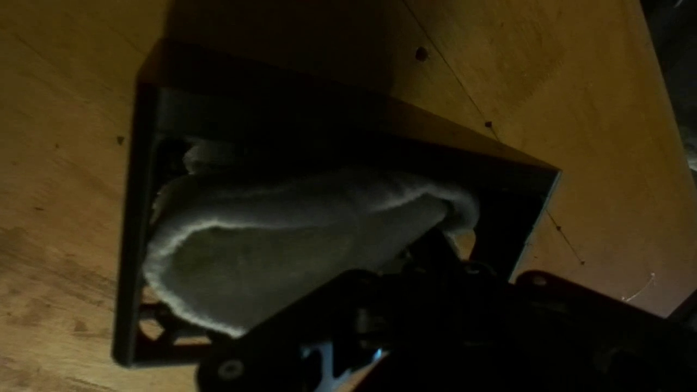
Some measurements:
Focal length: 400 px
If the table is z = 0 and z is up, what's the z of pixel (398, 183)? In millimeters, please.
Its height is 113 mm.
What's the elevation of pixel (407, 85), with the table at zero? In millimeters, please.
Its height is 0 mm.
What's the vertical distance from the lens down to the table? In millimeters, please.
The camera is at 225 mm.
